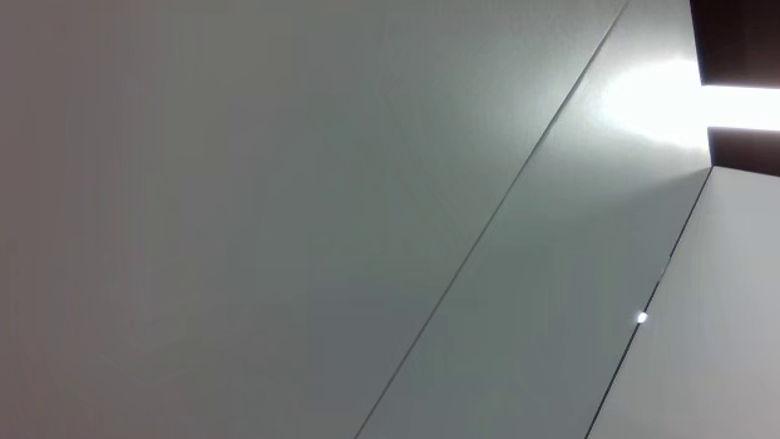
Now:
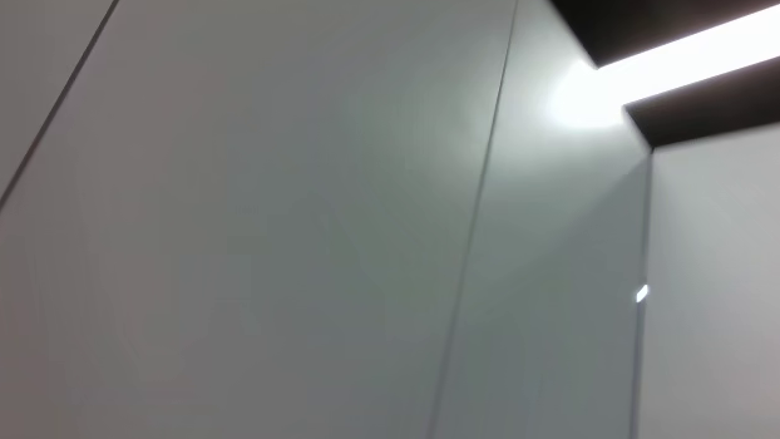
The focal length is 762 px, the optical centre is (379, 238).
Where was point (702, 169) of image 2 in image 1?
[759, 202]
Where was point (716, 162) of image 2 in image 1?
[777, 200]
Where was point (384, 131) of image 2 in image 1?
[487, 14]
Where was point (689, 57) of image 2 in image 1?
[762, 103]
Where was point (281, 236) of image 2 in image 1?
[346, 72]
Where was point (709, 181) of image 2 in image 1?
[761, 215]
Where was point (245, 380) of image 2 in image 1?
[254, 204]
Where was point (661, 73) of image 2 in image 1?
[729, 108]
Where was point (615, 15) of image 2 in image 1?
[706, 35]
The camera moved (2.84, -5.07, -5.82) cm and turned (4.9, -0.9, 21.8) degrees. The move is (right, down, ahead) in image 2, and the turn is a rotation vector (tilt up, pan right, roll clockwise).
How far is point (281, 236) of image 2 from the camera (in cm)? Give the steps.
Match in image 1: (346, 72)
Lens distortion: small
Without the rotation = (346, 72) rotated by (-4.9, 0.9, -21.8) degrees = (312, 159)
Parallax in y = 159 - 236 = -77 px
Pixels from centre = 159 - 238 = -79 px
Depth = (focal length * move down - pixels from centre * move ahead) / parallax = (762 * (-5.07) - (-79) * (-5.82)) / (-77) = (-3863.34 - 459.78) / (-77) = -4323.12 / (-77) = 56.1 cm
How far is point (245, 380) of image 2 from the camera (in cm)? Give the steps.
Match in image 1: (254, 204)
Lens distortion: small
Without the rotation = (254, 204) rotated by (-4.9, 0.9, -21.8) degrees = (274, 314)
Parallax in y = 314 - 380 = -66 px
Pixels from centre = 314 - 238 = 76 px
Depth = (focal length * move down - pixels from centre * move ahead) / parallax = (762 * (-5.07) - 76 * (-5.82)) / (-66) = (-3863.34 - (-442.32)) / (-66) = -3421.02 / (-66) = 51.8 cm
